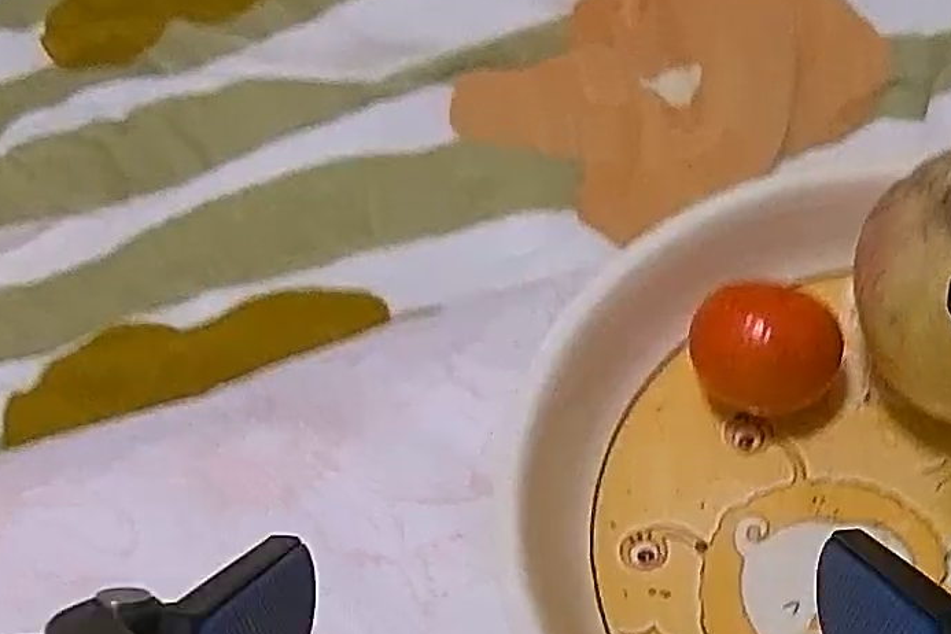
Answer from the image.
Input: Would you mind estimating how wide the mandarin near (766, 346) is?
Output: 3.8 centimeters
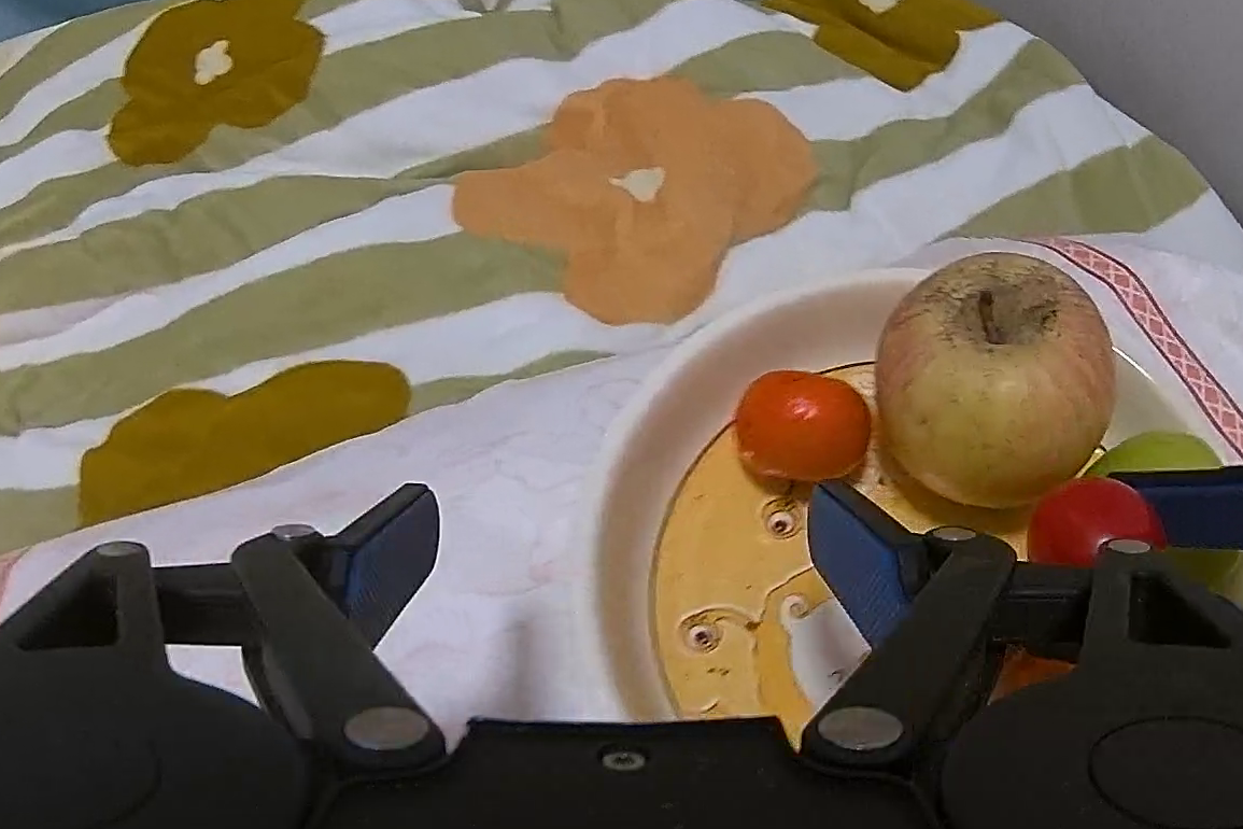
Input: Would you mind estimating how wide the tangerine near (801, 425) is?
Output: 3.9 centimeters
